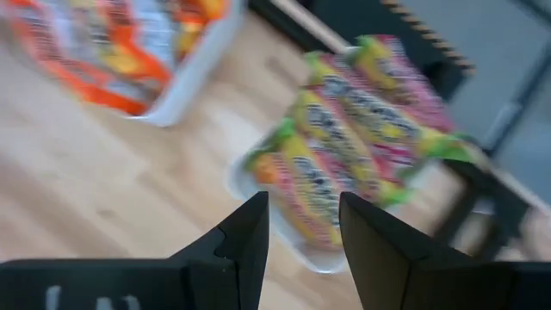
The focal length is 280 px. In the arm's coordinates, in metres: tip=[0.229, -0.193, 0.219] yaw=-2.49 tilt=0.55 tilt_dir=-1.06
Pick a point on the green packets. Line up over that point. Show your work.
Green packets: pixel (362, 129)
Going straight down, the gripper lands at: (276, 205)
Gap right in the picture ≈ 0.076 m
Gap up in the picture ≈ 0.069 m
Picture right, in the arm's axes = (cos(yaw), sin(yaw)) = (cos(-2.49), sin(-2.49)) = (-0.795, -0.606)
Picture up, in the arm's axes = (-sin(yaw), cos(yaw)) = (0.606, -0.795)
Move = gap right × picture right + gap up × picture up = 0.076 × (-0.795, -0.606) + 0.069 × (0.606, -0.795) = (-0.019, -0.101) m
Goal = tip + move = (0.229, -0.193) + (-0.019, -0.101) = (0.210, -0.294) m
Distance to move = √((-0.019)² + (-0.101)²) = 0.103 m
Lined up already (within 0.02 m)? 0.103 ≥ 0.02, so no
